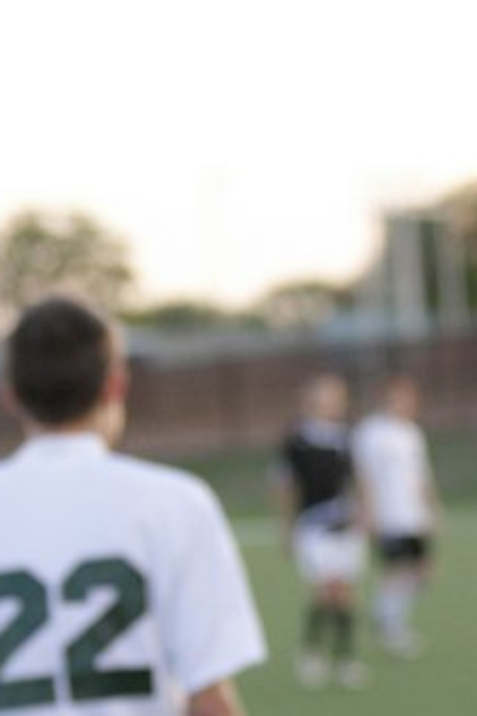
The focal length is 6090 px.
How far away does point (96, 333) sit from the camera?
1071 cm

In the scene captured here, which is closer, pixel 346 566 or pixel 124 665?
pixel 124 665

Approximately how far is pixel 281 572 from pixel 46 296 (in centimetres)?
5747

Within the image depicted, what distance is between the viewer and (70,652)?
10.4m

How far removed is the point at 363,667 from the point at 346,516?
8.94 ft

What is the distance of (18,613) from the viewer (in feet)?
34.2

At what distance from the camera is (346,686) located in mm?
41355

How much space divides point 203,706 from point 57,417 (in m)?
0.67

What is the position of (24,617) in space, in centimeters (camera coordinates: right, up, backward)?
(-37, -44, -1041)

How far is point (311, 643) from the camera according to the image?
43.1 meters

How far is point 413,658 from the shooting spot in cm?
4576

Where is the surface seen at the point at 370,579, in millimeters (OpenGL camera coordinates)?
(1411, -2370, -65229)

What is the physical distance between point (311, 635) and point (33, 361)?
32.4m

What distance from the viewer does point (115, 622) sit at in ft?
34.0

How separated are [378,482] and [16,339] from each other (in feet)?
114

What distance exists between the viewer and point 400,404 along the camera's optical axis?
44.8m

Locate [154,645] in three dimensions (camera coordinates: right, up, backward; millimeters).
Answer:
(-144, -494, -10442)

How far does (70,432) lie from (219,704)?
649 millimetres

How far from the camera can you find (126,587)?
10.4 m
